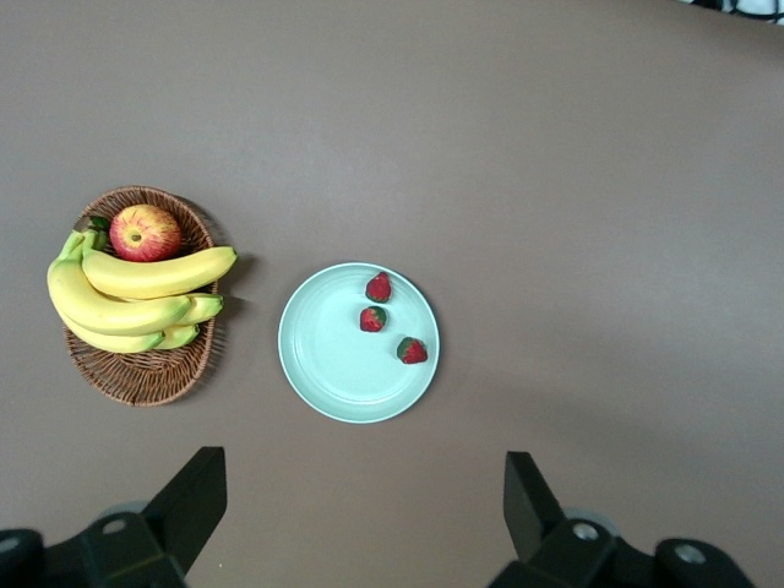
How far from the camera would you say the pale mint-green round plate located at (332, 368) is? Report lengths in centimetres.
60.8 centimetres
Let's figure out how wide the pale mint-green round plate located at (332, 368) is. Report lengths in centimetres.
20.1 centimetres
